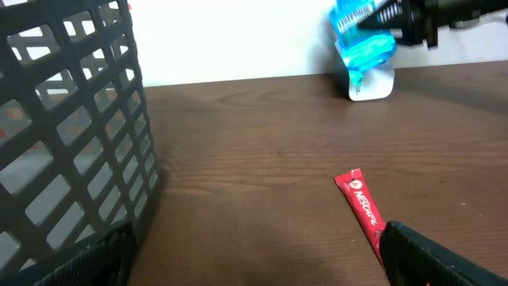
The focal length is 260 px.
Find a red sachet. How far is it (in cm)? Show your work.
Pixel: (350, 182)
Endpoints: (359, 220), (378, 210)
Size in the image = √((378 − 359)² + (220 − 210)²) = 21 px
Actual size ≈ 2.3 cm
Distance = focal length × actual size ÷ size in the image = 260 × 2.3 ÷ 21 = 28.5 cm
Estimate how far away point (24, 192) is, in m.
0.120
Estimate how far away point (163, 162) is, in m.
0.374
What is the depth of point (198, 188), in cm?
33.0
